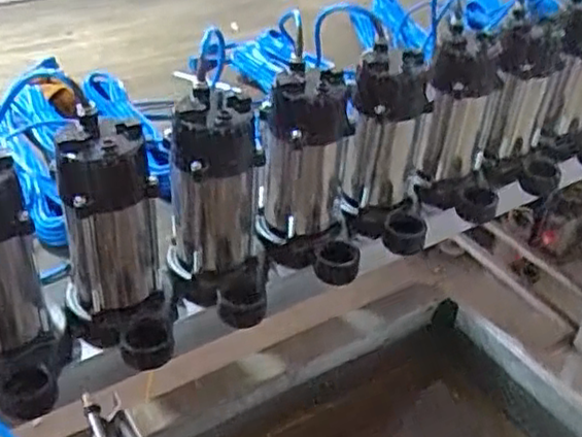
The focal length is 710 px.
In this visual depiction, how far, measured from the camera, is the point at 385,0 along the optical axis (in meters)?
1.498

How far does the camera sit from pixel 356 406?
889 millimetres

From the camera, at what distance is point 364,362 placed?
0.906 m

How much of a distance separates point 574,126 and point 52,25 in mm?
1065

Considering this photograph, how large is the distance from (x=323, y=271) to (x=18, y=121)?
551mm

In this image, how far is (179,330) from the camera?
85.4 cm

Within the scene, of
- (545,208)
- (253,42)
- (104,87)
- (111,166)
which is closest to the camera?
(111,166)

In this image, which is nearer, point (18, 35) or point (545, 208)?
point (18, 35)

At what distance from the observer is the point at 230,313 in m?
0.838

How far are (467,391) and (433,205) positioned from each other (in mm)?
278

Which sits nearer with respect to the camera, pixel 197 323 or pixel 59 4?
pixel 197 323

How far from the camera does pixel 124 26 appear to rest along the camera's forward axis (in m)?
1.578

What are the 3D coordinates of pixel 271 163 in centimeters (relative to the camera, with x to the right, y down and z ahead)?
(-2.4, -6.7, 86.8)

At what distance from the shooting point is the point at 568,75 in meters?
1.090

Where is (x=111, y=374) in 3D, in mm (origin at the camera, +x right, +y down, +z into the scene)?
(-199, 174, 793)

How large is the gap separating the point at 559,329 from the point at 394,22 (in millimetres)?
895

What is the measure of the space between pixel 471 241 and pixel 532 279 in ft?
0.746

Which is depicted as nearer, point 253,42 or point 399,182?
point 399,182

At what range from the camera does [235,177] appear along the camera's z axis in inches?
30.64

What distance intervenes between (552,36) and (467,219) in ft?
0.938

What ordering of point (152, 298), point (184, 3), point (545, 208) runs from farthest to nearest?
point (545, 208) → point (184, 3) → point (152, 298)

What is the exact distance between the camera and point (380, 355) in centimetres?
91.2

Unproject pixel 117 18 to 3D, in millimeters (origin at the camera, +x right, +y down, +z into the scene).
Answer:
(-389, -450, 1601)
